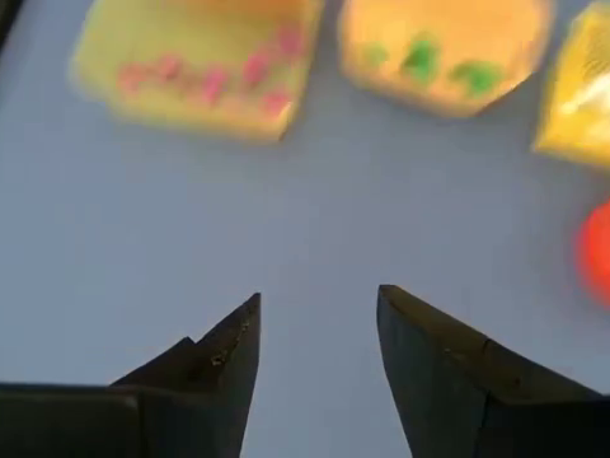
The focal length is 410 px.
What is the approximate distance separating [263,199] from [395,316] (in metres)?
0.291

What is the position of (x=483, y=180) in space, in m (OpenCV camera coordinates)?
(0.162, -0.045, 0.388)

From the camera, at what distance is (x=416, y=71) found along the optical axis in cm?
36.6

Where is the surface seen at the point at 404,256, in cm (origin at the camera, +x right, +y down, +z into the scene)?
(8.6, 2.4, 36.8)

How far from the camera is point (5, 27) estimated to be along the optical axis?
0.398 m

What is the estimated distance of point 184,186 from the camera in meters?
0.371

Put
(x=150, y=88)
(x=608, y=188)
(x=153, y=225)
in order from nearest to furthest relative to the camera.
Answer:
1. (x=150, y=88)
2. (x=153, y=225)
3. (x=608, y=188)

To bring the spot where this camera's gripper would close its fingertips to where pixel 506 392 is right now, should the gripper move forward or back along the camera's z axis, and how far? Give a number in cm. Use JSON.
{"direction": "back", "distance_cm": 5.1}

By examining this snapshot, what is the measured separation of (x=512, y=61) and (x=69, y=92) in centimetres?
40.6

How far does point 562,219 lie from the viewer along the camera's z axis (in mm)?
385

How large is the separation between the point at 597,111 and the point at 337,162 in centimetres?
23.0

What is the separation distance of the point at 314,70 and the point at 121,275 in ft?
0.869

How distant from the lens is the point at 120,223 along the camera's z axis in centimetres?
35.9

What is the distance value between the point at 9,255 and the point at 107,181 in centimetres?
10.9

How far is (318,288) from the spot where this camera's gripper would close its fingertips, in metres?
0.249

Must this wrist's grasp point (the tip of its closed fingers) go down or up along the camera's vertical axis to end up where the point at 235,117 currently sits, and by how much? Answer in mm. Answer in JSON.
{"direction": "up", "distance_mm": 110}

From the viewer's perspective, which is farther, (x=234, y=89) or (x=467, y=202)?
(x=467, y=202)

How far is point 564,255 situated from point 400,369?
353 mm

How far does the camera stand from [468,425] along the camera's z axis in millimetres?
66

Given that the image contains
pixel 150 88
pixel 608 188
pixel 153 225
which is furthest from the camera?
pixel 608 188

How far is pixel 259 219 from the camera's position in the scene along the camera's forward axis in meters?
0.368

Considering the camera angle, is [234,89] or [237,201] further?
[237,201]

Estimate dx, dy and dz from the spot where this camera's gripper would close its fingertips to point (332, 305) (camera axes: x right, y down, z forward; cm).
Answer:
(2.1, 4.6, 24.4)

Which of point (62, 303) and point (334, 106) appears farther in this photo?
point (334, 106)

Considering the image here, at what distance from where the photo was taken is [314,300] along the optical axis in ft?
1.163

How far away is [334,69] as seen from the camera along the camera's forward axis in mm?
407

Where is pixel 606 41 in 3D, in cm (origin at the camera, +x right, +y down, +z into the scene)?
(25.7, -16.0, 37.2)
